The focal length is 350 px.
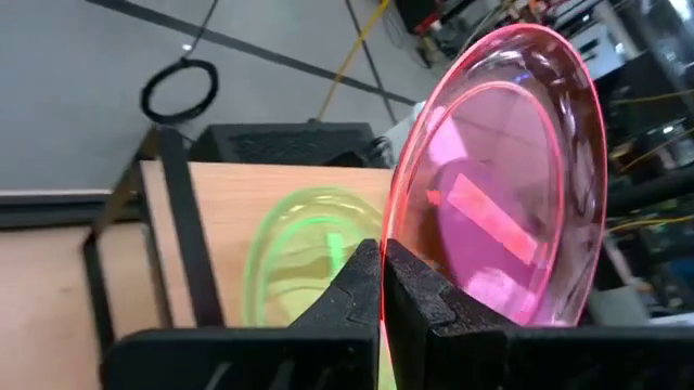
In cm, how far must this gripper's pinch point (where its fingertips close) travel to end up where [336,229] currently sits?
12.5

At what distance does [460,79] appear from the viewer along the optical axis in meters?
0.13

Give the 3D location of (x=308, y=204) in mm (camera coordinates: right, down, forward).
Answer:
(-26, 4, 223)

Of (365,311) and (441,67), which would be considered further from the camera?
(441,67)

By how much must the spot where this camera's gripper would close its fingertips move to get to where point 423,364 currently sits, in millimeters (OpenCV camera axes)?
(4, 12, -45)

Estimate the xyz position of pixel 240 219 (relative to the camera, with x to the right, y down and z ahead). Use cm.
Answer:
(-5.8, 1.1, 18.5)

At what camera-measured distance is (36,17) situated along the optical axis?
1113mm

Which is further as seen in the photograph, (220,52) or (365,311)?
(220,52)

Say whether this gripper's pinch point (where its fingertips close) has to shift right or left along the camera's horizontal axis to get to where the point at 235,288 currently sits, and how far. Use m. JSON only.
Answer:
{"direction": "left", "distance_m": 0.065}

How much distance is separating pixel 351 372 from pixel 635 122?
4792 millimetres

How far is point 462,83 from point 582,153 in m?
0.09

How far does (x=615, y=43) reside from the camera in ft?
12.75

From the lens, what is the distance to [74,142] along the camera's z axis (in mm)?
1048

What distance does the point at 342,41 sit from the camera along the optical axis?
241.3 cm

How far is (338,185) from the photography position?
10.03 inches

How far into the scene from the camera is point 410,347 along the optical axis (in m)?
0.07

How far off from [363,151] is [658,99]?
407.0 centimetres

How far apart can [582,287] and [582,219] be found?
0.116 feet

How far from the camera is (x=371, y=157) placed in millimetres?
1044

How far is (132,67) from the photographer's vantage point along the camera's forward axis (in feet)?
4.17

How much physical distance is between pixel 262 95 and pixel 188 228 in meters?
1.65

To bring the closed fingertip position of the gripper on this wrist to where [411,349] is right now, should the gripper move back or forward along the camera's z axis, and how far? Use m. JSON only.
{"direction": "back", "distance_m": 0.038}

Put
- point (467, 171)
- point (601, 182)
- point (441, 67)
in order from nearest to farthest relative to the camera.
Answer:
point (467, 171), point (601, 182), point (441, 67)

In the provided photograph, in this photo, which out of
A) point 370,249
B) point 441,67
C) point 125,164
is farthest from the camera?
point 441,67

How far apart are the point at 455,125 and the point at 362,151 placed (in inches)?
35.30

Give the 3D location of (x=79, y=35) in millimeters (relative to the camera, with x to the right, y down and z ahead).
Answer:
(-920, -556, 1184)

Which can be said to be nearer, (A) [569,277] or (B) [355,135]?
(A) [569,277]
